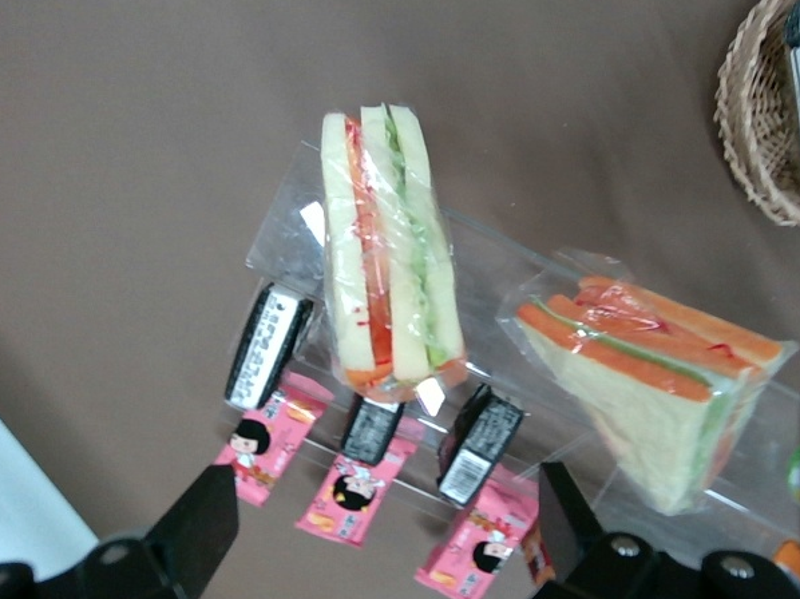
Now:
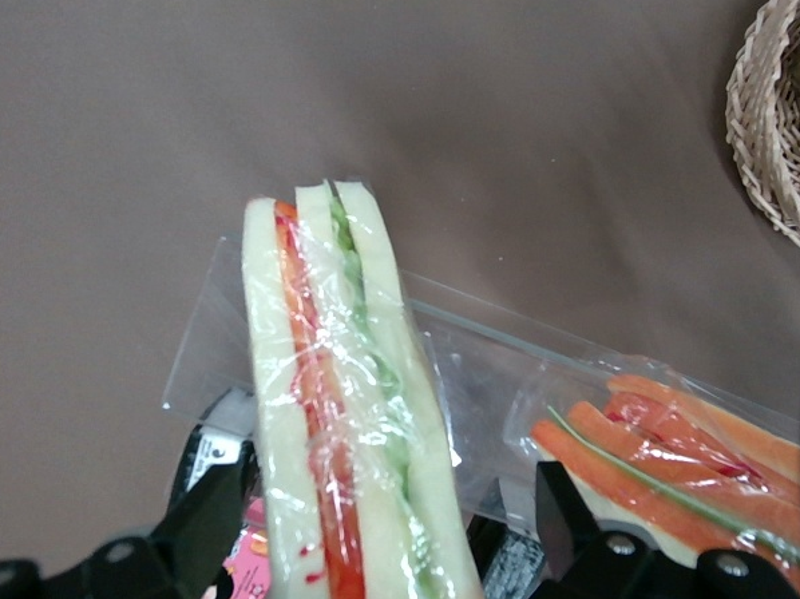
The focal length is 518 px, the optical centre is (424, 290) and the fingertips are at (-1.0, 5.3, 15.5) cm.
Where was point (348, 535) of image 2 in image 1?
[384, 308]
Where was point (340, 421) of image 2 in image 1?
[384, 247]
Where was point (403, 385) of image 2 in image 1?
[427, 233]
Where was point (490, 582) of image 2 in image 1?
[475, 434]
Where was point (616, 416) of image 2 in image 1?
[581, 301]
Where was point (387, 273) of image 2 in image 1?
[422, 167]
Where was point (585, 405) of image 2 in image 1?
[560, 297]
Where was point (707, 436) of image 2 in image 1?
[638, 306]
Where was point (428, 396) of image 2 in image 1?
[443, 242]
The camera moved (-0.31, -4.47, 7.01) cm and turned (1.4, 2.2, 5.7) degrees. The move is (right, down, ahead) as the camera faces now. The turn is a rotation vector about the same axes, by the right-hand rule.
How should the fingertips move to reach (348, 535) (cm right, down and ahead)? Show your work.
Same point in image 1: (384, 308)
Lens distortion: small
Corrected for the turn = (384, 308) rotated by (-1.4, -2.2, -5.7) degrees = (367, 326)
Shift in y = 326 − 535 = -209 px
Pixels from centre = 326 − 290 = 36 px
Depth = (focal length × move down − pixels from centre × move ahead) ÷ shift = (518 × (-4.47) − 36 × 7.01) ÷ (-209) = (-2315.46 − 252.36) ÷ (-209) = -2567.82 ÷ (-209) = 12.3 cm
Right of the camera = (x − centre x) × depth ÷ focal length = (348 − 424) × 12.3 ÷ 518 = -1.8 cm
Down from the camera = (y − centre y) × depth ÷ focal length = (535 − 290) × 12.3 ÷ 518 = 5.8 cm
From the fingertips = (right, down, depth) − fingertips = (-1.8, 5.8, 12.3) − (-1.0, 5.3, 15.5) = (-0.8, 0.5, -3.2) cm
Would closing now pinch that exact spot? maybe
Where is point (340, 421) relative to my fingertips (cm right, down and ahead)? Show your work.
Same point in image 1: (384, 247)
Lens distortion: small
Corrected for the turn = (384, 247) rotated by (-1.4, -2.2, -5.7) degrees = (361, 265)
Shift in y = 265 − 421 = -156 px
Pixels from centre = 265 − 290 = -25 px
Depth = (focal length × move down − pixels from centre × move ahead) ÷ shift = (518 × (-4.47) − (-25) × 7.01) ÷ (-156) = (-2315.46 − (-175.25)) ÷ (-156) = -2140.21 ÷ (-156) = 13.7 cm
Right of the camera = (x − centre x) × depth ÷ focal length = (340 − 424) × 13.7 ÷ 518 = -2.2 cm
Down from the camera = (y − centre y) × depth ÷ focal length = (421 − 290) × 13.7 ÷ 518 = 3.5 cm
From the fingertips = (right, down, depth) − fingertips = (-2.2, 3.5, 13.7) − (-1.0, 5.3, 15.5) = (-1.2, -1.8, -1.8) cm
Would closing now pinch that exact spot? no
